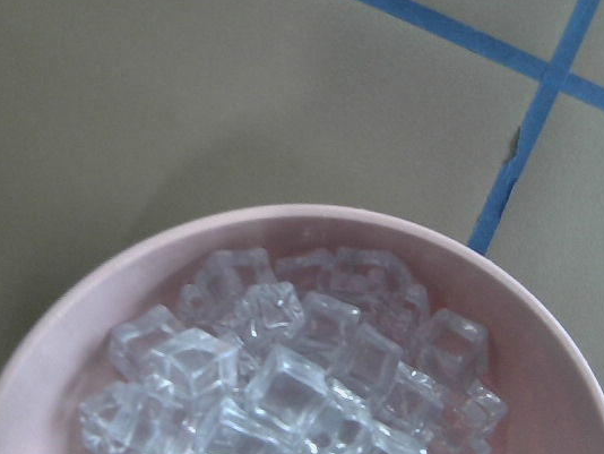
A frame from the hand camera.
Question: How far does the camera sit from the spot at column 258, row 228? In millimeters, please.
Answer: 169mm or so.

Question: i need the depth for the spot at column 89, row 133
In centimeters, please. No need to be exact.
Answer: 25cm or so.

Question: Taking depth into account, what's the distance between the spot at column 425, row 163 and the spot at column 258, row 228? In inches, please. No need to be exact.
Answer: 4in or so.

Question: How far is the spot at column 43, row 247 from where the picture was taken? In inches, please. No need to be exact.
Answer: Roughly 10in.

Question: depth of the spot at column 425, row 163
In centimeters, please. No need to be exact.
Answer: That's 25cm.

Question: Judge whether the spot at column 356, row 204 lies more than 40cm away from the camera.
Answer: No.

